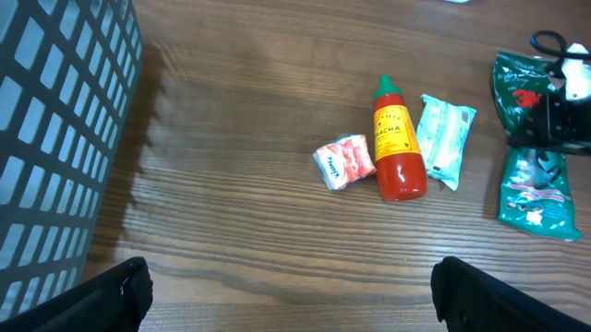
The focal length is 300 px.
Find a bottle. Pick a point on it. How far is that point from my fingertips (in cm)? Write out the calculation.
Where the fingertips would meet: at (292, 272), depth ≈ 9.5 cm
Bottle: at (399, 158), depth ≈ 36.5 cm
Ahead = object depth - fingertip depth = 36.5 - 9.5 = 27.0 cm
Right of the fingertips ≈ 12.7 cm
Down from the fingertips ≈ -4.4 cm
Straight-line distance = sqrt(ahead^2 + right^2 + down^2) = sqrt(27.0^2 + 12.7^2 + (-4.4)^2) = 30.2 cm
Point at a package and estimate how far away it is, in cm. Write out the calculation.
Position in the image: (446, 119)
Edge pixels: (431, 177), (449, 103)
Size in pixels = sqrt((449 - 431)^2 + (177 - 103)^2) = 76 px
Actual size ≈ 11.0 cm
Distance from the camera = focal length * actual size / size in pixels = 300 * 11.0 / 76 = 43.4 cm
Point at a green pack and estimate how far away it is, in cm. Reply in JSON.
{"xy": [536, 207], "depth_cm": 43.0}
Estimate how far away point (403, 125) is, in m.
0.381
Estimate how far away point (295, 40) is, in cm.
44.1
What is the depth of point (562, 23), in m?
0.560
